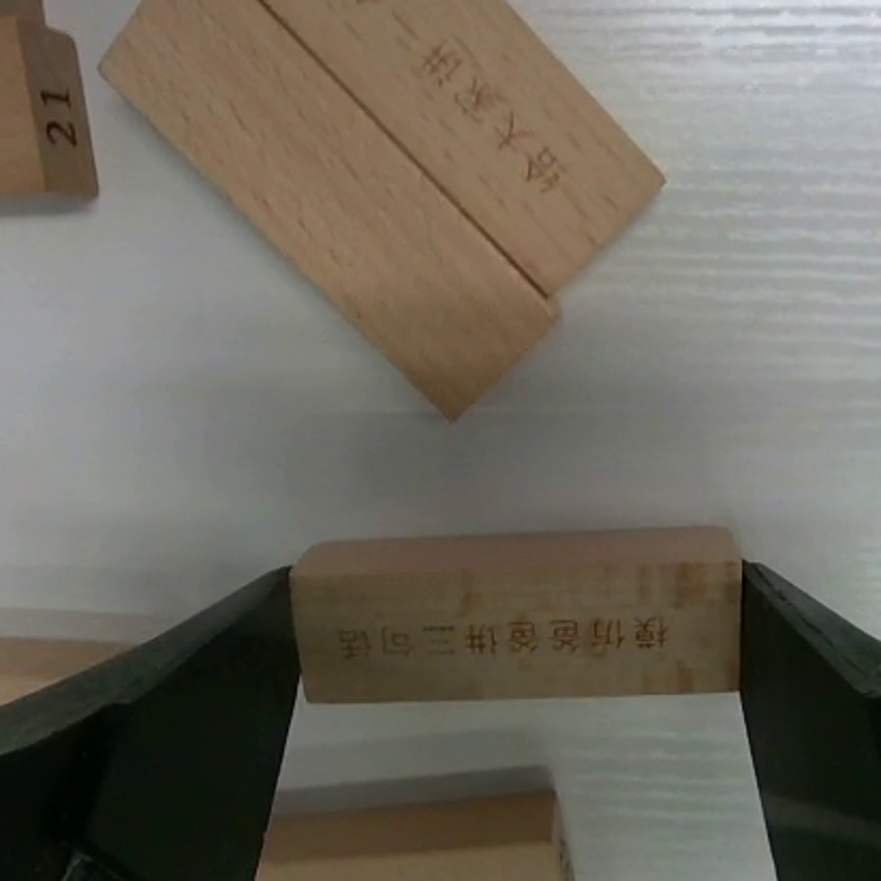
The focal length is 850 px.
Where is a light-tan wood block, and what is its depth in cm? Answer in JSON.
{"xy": [225, 82], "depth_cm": 12.4}
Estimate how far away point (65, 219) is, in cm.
14.5
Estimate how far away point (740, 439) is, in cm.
14.7
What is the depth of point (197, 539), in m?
0.161
